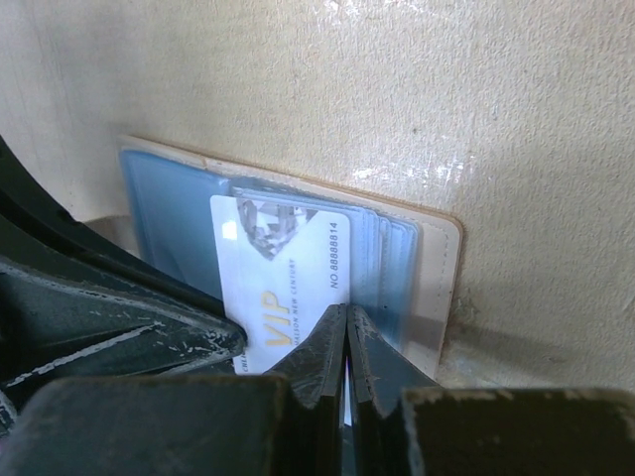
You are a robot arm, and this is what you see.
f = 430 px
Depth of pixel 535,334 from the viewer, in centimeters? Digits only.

12.1

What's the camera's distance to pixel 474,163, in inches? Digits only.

4.4

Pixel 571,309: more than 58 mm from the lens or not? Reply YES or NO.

YES.

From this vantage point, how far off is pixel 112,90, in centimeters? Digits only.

19.2

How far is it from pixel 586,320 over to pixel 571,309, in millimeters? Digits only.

5

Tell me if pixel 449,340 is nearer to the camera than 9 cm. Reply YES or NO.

NO.

